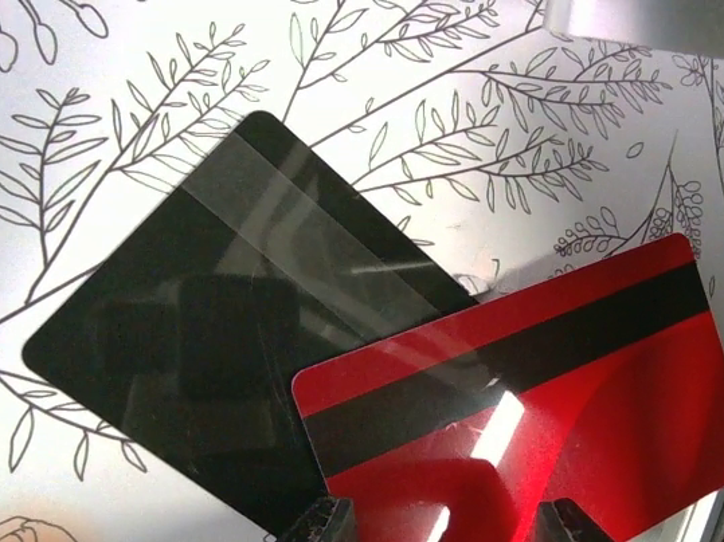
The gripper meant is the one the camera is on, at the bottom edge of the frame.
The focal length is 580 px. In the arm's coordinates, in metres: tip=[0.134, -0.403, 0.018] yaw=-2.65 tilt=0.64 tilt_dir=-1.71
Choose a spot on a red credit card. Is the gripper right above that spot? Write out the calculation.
Red credit card: at (551, 396)
Going straight down, the gripper lands at: (434, 520)
Offset right in the picture ≈ 0.024 m
Offset up in the picture ≈ 0.021 m
Picture right, in the arm's axes = (cos(yaw), sin(yaw)) = (cos(-2.65), sin(-2.65)) = (-0.882, -0.472)
Picture up, in the arm's axes = (-sin(yaw), cos(yaw)) = (0.472, -0.882)
Move = offset right × picture right + offset up × picture up = 0.024 × (-0.882, -0.472) + 0.021 × (0.472, -0.882) = (-0.011, -0.030) m
Goal = tip + move = (0.134, -0.403) + (-0.011, -0.030) = (0.123, -0.433) m
Distance to move = √((-0.011)² + (-0.030)²) = 0.032 m
Lined up (within 0.02 m)? 0.032 ≥ 0.02, so no
